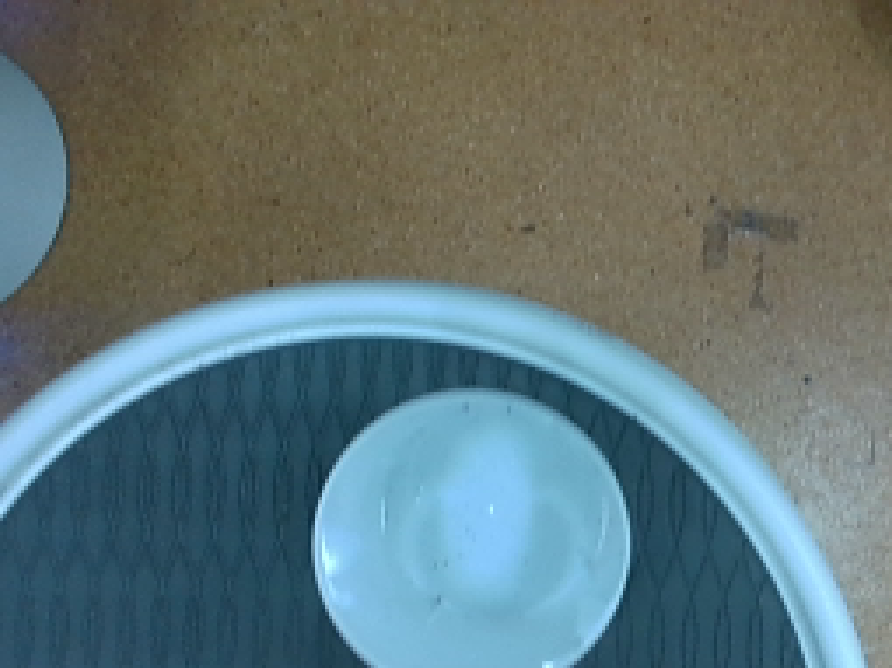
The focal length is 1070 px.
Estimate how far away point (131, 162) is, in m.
0.504
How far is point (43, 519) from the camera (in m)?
0.323
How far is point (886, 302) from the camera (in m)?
0.508
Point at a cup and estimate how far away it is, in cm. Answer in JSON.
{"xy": [473, 519], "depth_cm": 31.5}
